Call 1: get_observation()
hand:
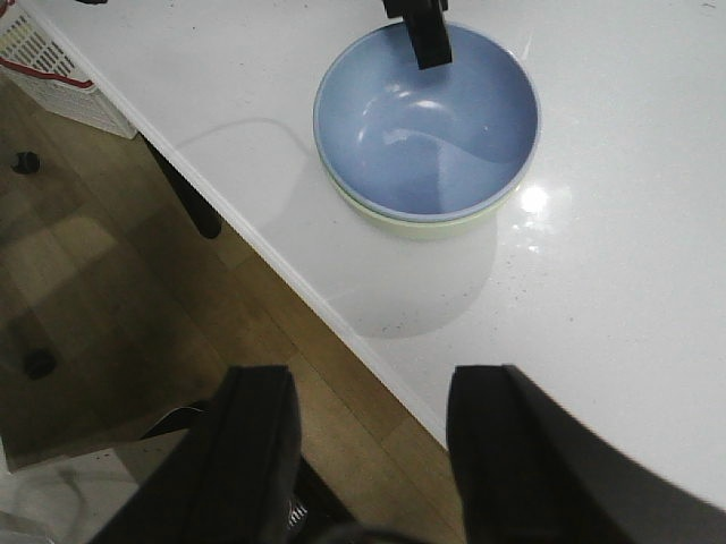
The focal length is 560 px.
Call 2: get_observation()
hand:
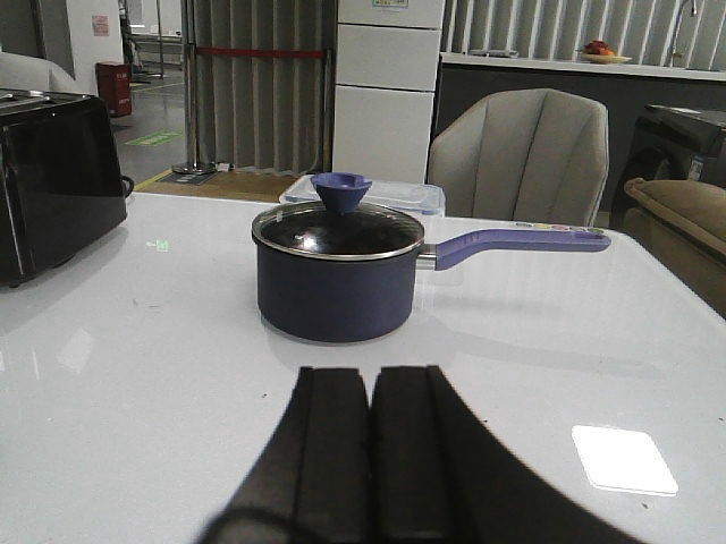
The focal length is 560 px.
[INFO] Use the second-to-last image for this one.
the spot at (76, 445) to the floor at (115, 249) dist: 44 cm
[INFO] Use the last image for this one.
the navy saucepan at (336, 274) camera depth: 49 cm
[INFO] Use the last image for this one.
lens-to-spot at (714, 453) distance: 41 cm
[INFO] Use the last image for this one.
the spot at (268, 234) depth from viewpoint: 53 cm
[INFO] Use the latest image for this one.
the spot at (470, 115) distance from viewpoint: 159 cm
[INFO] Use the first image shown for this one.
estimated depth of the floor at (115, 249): 132 cm
